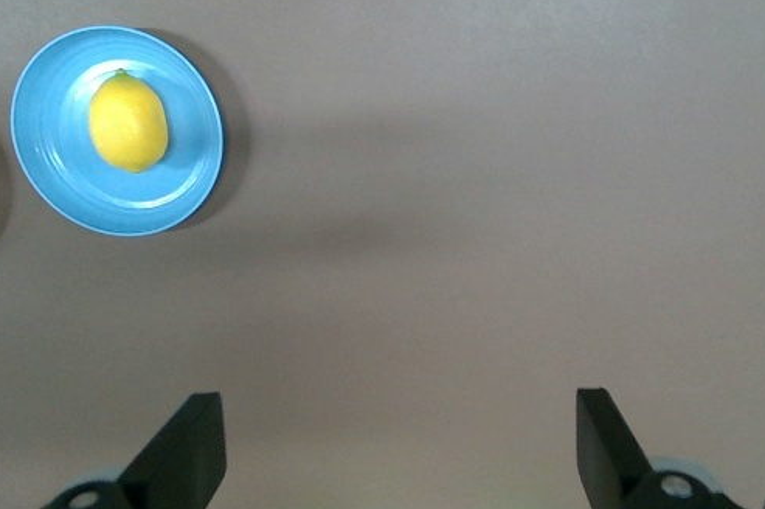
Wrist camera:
(1) Which way should the lemon be pushed to move it toward the middle of the photo, right or left?
Solution: right
(2) For the lemon to be kept by the crop, which half of the frame should be trimmed off, left or right?
Solution: right
